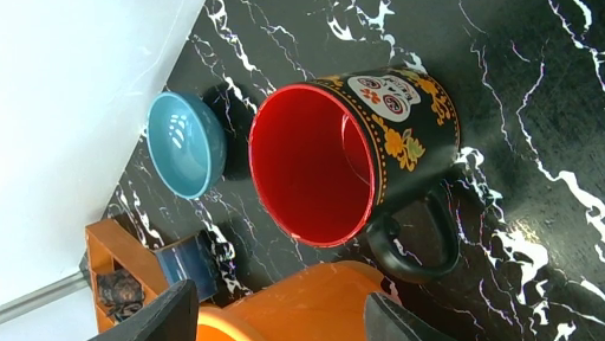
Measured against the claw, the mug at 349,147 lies right.
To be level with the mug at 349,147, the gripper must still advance 22.0 centimeters.
